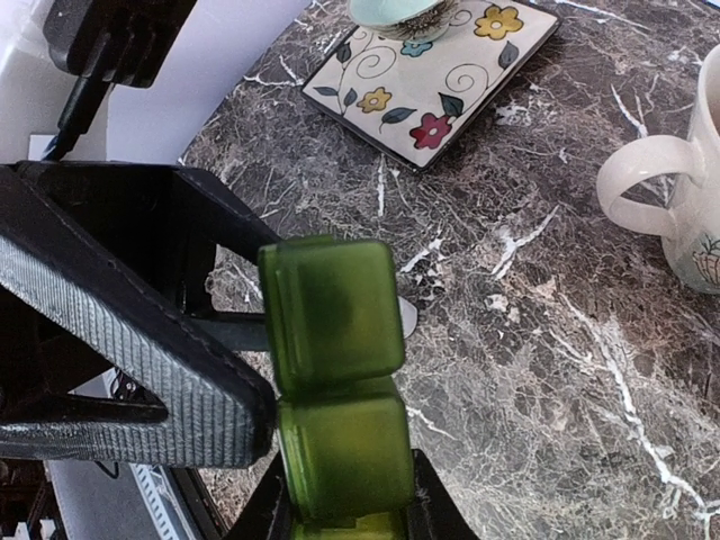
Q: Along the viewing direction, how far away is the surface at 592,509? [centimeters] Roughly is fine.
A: 18 centimeters
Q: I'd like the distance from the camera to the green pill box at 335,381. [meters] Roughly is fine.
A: 0.07 meters
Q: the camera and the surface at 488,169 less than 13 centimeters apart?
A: no
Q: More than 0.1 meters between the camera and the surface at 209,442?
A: no
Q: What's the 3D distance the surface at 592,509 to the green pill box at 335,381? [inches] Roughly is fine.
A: 9 inches
